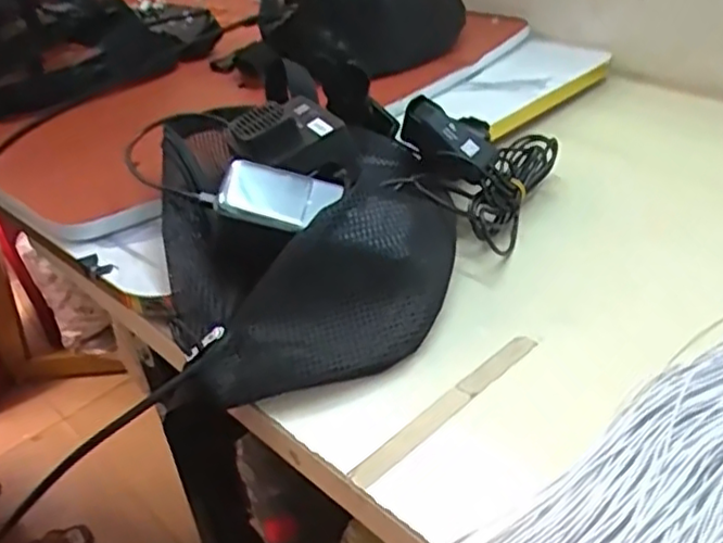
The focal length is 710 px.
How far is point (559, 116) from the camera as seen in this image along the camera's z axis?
2.115 feet

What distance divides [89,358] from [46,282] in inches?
9.10

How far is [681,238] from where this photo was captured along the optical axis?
57.3 centimetres

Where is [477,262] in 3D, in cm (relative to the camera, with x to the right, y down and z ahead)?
(8.0, -0.6, 49.3)

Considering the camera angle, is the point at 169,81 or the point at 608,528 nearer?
the point at 608,528

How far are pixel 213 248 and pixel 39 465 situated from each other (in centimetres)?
126.4

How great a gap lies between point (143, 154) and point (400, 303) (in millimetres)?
243

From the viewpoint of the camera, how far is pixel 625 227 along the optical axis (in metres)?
0.570

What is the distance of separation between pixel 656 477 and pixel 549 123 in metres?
0.383

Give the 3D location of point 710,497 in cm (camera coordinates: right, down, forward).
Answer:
(15.6, 10.1, 31.9)

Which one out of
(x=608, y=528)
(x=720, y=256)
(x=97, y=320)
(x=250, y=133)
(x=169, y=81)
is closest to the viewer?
(x=608, y=528)

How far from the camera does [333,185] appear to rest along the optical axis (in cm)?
45.2

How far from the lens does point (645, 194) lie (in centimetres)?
59.5

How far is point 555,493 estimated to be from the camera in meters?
0.327

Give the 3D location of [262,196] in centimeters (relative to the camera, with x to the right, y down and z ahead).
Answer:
(-6.0, -4.6, 43.2)

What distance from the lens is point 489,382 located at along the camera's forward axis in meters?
0.414

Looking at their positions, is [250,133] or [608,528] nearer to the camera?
[608,528]

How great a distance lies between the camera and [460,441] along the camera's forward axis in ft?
1.280

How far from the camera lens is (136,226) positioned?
52.2cm

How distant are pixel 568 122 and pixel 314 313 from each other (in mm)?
343

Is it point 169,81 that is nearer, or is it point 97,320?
point 169,81

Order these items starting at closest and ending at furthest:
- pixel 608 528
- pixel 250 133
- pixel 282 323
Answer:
1. pixel 608 528
2. pixel 282 323
3. pixel 250 133

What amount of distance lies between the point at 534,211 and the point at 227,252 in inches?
9.54
